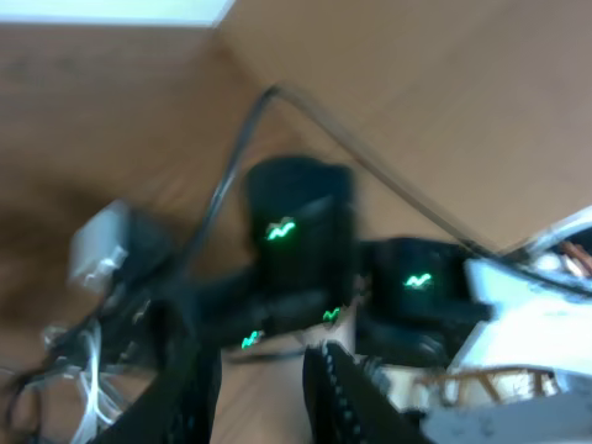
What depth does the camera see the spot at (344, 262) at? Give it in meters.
The depth is 0.251 meters.

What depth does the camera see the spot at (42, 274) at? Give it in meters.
The depth is 0.400 meters.

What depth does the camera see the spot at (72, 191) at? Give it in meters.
The depth is 0.471 meters.

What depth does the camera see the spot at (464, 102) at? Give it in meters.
The depth is 0.807 meters.

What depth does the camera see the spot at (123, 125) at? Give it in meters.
The depth is 0.589 meters.

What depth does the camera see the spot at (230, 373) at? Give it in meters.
The depth is 0.501 meters.

